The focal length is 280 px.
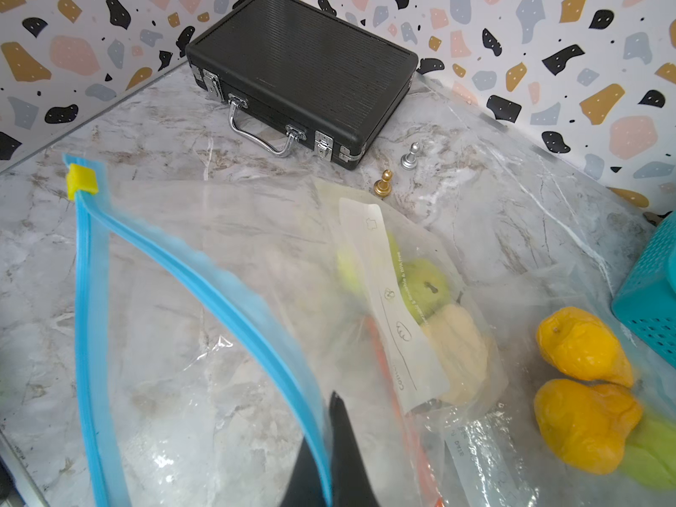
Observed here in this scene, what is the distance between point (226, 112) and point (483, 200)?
415mm

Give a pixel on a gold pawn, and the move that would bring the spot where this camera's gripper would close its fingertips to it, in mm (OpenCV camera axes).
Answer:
(384, 182), offset (67, -144, 309)

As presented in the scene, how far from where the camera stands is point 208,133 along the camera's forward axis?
426mm

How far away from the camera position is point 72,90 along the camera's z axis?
442 millimetres

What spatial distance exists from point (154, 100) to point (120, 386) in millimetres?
393

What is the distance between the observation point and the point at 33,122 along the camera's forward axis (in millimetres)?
426

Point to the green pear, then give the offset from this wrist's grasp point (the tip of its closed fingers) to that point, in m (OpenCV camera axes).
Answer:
(425,285), offset (0.099, -0.017, 0.223)

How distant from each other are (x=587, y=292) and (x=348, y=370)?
0.332 meters

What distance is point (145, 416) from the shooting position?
0.279m

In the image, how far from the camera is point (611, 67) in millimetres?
391

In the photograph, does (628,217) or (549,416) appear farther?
(628,217)

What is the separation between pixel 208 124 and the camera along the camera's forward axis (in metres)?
0.431

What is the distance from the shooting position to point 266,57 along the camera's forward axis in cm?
40.6

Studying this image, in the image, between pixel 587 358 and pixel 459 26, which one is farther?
pixel 459 26

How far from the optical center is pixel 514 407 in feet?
1.051

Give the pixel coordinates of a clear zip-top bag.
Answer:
(215, 351)

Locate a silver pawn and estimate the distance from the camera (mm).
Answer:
(410,155), 430 mm

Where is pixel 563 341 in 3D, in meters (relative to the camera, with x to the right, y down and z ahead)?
(0.234, 0.085, 0.304)

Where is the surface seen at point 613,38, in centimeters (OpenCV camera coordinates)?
(35.3, -25.7, 37.4)

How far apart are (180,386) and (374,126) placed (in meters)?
0.370

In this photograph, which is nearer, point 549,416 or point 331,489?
point 331,489
